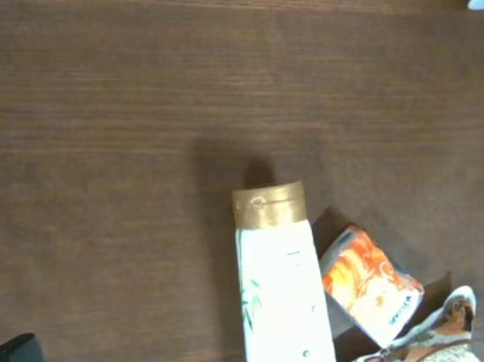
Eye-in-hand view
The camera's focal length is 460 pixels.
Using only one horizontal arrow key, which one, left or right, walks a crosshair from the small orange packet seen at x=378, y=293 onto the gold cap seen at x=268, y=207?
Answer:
left
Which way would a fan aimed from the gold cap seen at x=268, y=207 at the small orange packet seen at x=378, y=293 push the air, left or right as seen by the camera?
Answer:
right
